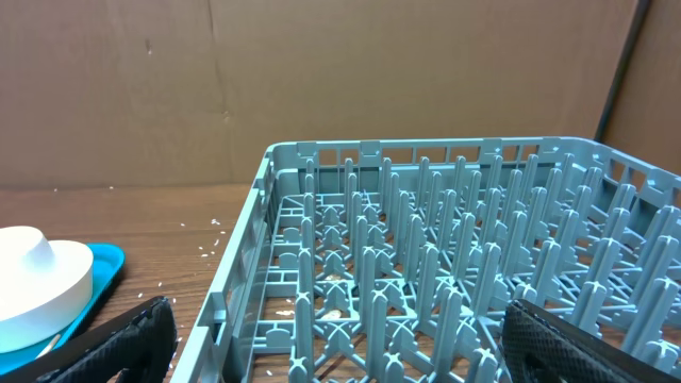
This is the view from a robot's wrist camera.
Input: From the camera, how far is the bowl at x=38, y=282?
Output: 0.295 m from the camera.
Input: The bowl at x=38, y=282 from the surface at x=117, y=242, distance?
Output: Around 0.167 m, point to point.
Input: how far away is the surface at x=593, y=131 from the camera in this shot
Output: About 0.627 m.
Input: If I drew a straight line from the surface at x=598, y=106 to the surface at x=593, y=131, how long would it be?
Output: Close to 0.045 m.
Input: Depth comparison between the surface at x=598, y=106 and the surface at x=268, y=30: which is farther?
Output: The surface at x=598, y=106 is the more distant one.
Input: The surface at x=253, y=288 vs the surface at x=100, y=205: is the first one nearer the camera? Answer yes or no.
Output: yes
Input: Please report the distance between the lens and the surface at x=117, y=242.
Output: It's 0.458 m away.
